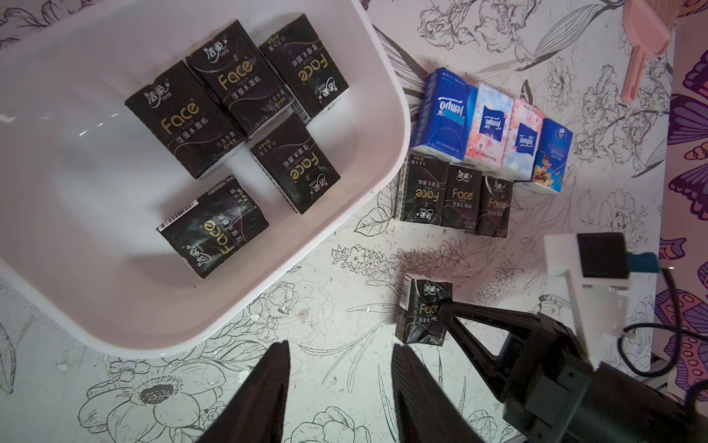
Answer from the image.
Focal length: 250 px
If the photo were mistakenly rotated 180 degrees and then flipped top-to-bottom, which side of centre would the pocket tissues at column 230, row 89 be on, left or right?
Right.

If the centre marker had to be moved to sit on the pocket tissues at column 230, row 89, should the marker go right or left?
Left.

